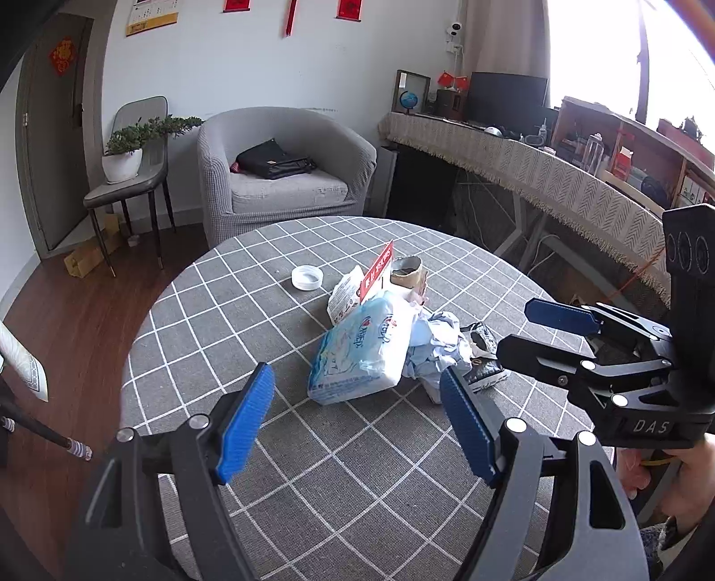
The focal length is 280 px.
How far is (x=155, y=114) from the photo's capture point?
2.894ft

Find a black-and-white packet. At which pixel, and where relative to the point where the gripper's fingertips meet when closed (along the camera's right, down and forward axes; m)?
(485, 353), offset (0.100, 0.009, 0.061)

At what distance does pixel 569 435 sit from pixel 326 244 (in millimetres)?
338

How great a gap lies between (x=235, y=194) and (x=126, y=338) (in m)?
0.677

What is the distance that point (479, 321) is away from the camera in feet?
0.859

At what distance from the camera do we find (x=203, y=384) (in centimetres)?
16.8

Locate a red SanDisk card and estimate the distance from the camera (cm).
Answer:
[379,271], 22.5 cm

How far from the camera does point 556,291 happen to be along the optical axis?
3.132ft

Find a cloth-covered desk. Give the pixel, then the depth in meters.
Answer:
[559,174], 0.609 meters

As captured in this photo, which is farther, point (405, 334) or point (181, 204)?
point (181, 204)

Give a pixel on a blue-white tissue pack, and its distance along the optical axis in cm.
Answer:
(358, 353), 14.0 cm

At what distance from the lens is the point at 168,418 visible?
0.458 feet

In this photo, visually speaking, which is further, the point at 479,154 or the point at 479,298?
the point at 479,154

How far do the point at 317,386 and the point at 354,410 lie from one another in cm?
3.3

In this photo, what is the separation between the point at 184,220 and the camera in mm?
1381

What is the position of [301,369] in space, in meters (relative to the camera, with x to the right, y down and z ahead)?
(-0.040, 0.054, 0.194)

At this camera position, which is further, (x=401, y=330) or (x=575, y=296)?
(x=575, y=296)

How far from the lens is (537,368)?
10.4 cm

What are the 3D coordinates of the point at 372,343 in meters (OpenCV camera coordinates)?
(0.009, 0.024, 0.138)

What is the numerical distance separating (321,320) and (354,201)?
3.275ft

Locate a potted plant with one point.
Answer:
[130, 148]

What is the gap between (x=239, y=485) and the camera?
0.120m

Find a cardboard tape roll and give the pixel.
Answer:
[407, 271]
